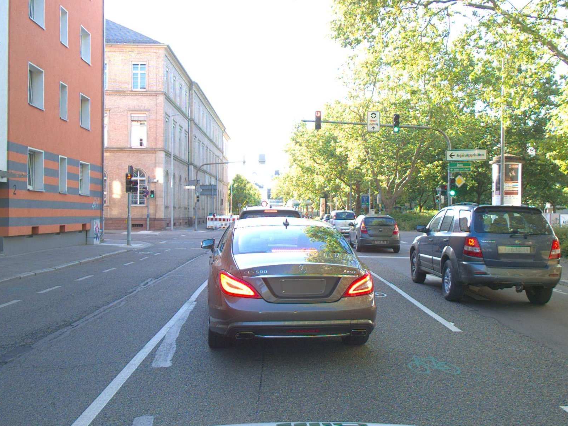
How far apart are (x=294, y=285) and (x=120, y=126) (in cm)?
4115

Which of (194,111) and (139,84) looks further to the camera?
(194,111)

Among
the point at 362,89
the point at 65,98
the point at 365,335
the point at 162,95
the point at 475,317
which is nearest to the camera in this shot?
the point at 365,335

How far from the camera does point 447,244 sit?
35.5ft

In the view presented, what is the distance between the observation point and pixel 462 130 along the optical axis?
46.7 m

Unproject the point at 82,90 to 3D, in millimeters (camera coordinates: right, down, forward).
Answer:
(-8564, -4977, 24488)

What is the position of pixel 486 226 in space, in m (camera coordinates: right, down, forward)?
(3.40, 0.22, 9.59)

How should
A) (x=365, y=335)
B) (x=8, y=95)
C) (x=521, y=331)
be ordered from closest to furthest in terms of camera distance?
(x=365, y=335) < (x=521, y=331) < (x=8, y=95)

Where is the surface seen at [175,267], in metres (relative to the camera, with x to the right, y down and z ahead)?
(-3.06, 1.48, 16.20)

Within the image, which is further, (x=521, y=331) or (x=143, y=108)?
(x=143, y=108)

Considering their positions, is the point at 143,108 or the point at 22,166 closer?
the point at 22,166

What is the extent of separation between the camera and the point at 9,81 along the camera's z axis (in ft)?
58.9

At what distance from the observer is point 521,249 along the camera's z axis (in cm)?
937

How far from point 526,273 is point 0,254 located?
15.2 meters

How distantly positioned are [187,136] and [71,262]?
3997 centimetres

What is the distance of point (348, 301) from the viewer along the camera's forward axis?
5756 mm

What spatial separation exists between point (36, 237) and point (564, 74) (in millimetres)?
17884

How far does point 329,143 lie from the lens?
6609 cm

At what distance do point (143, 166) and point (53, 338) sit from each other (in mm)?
38137

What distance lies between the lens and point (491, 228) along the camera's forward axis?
9.55 m

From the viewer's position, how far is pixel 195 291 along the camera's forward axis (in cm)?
1130

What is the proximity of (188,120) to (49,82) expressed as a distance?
35096 mm

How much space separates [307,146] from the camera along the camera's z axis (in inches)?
2812
